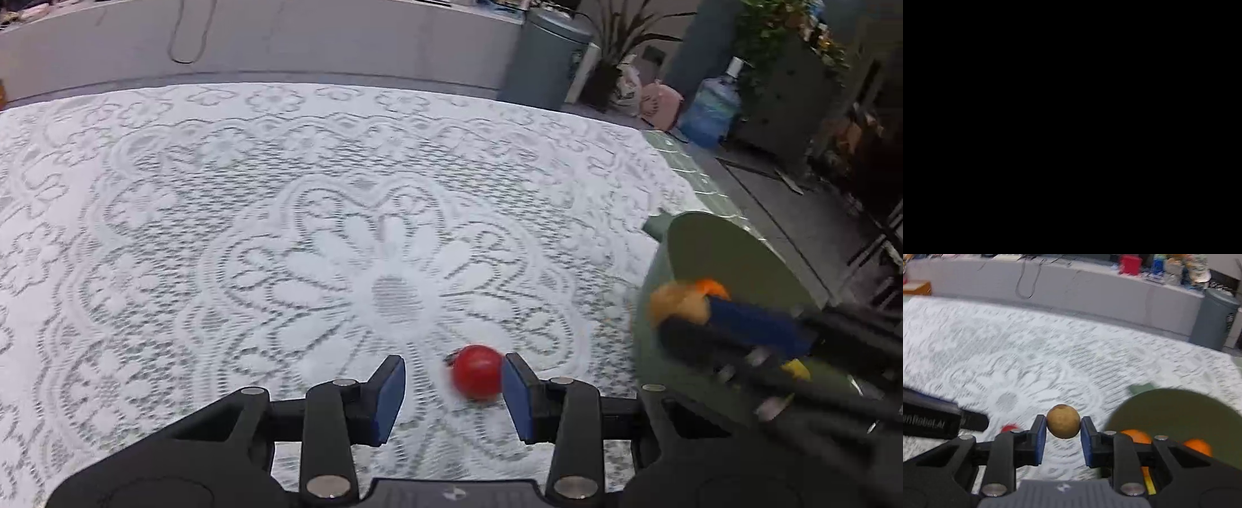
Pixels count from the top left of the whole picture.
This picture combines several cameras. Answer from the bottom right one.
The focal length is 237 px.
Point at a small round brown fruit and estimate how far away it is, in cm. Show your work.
Position in the image: (1063, 421)
Opposite edges: (1063, 404), (1063, 439)
Size in the image = 439 − 404 = 35 px
True size ≈ 2.2 cm
Distance = focal length × true size / size in the image = 237 × 2.2 / 35 = 14.9 cm
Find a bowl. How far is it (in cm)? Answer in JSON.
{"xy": [1193, 409], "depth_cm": 23.4}
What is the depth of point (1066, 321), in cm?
52.9
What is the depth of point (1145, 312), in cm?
150.6
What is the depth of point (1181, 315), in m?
1.450
